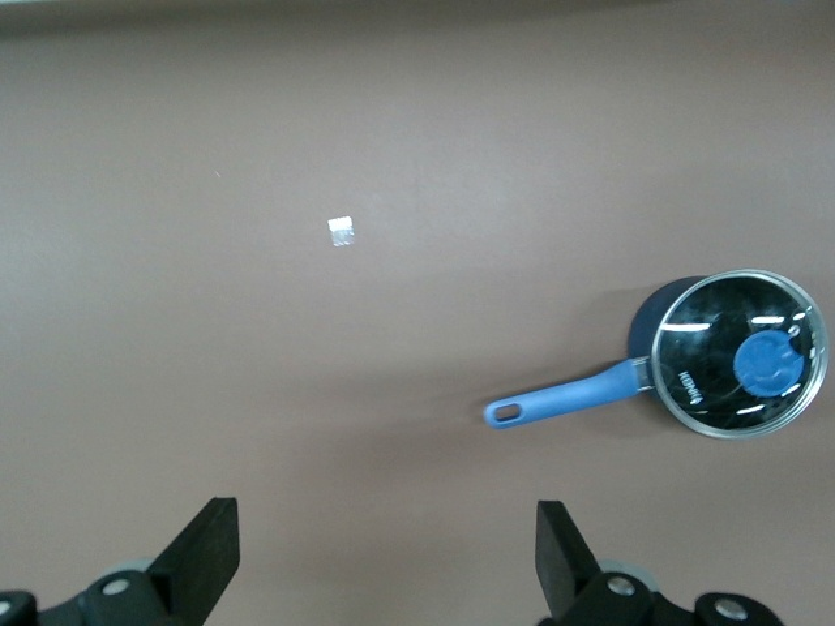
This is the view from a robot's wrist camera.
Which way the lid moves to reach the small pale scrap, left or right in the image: left.
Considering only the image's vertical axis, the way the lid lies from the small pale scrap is down.
